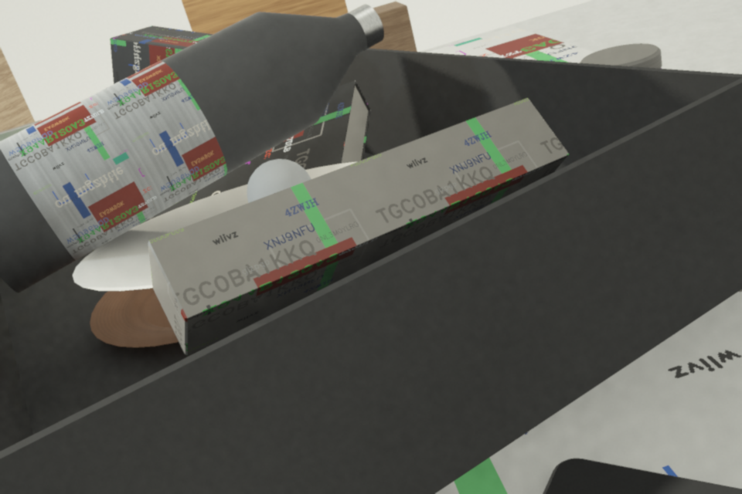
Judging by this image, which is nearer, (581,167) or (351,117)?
(581,167)

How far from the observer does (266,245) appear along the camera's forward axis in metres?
0.31

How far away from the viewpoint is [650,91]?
1.418ft

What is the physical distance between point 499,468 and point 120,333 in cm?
31.1

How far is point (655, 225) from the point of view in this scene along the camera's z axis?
1.203 feet

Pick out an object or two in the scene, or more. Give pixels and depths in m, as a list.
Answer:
- bottle (167, 134): 0.463 m

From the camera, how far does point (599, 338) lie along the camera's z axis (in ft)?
1.21

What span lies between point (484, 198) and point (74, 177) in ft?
0.82

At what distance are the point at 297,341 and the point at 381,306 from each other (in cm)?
3.8

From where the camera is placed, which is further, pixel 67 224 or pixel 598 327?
pixel 67 224

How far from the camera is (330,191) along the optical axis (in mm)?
324

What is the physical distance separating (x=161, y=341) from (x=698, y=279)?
0.34 m

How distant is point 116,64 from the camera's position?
63.7cm

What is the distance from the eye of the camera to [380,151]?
30.47 inches

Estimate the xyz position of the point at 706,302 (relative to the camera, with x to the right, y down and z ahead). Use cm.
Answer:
(18.5, 3.1, 40.5)

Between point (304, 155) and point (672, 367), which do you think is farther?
point (304, 155)

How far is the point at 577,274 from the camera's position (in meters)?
0.35

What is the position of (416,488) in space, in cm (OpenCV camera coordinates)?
(2.0, 10.9, 33.2)
